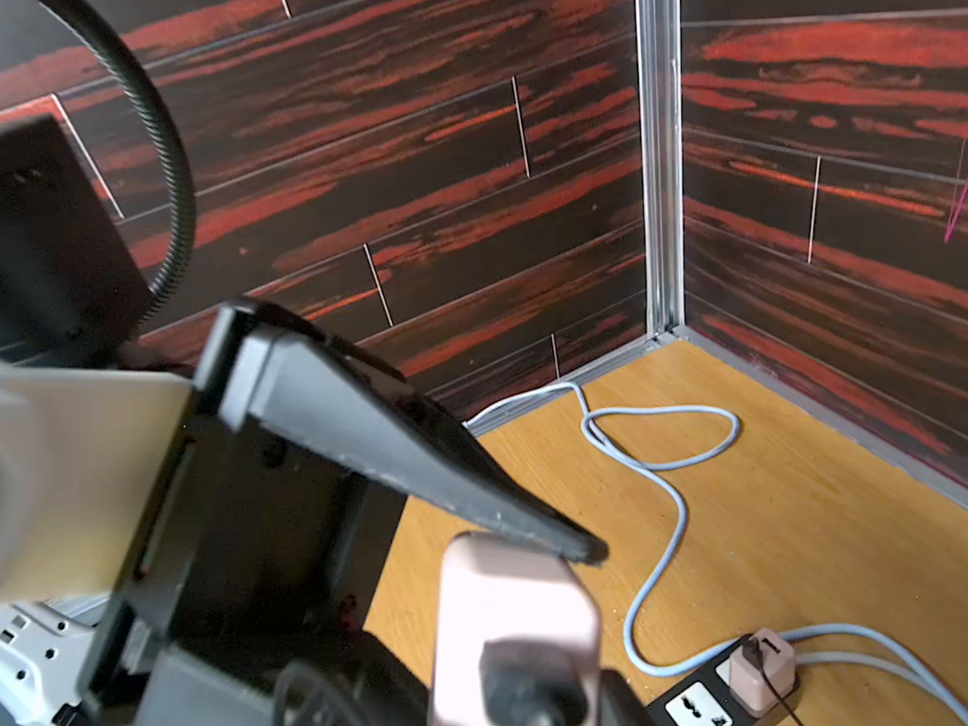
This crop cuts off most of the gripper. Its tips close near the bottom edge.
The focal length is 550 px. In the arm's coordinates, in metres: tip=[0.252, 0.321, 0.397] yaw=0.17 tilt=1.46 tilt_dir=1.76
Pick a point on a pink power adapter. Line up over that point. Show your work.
Pink power adapter: at (511, 609)
Going straight down, the gripper lands: below the picture
Error right in the picture: about 0.012 m
Error up in the picture: about 0.003 m
Picture right, in the arm's axes = (cos(yaw), sin(yaw)) = (cos(0.17), sin(0.17)) = (0.986, 0.169)
Picture up, in the arm's axes = (-sin(yaw), cos(yaw)) = (-0.169, 0.986)
Move = error right * picture right + error up * picture up = 0.012 * (0.986, 0.169) + 0.003 * (-0.169, 0.986) = (0.011, 0.005) m
Target = tip + move = (0.252, 0.321) + (0.011, 0.005) = (0.263, 0.326) m
Length of the move = sqrt(0.011^2 + 0.005^2) = 0.012 m
Lined up before moving (within 0.02 m)? 0.012 < 0.02, so yes
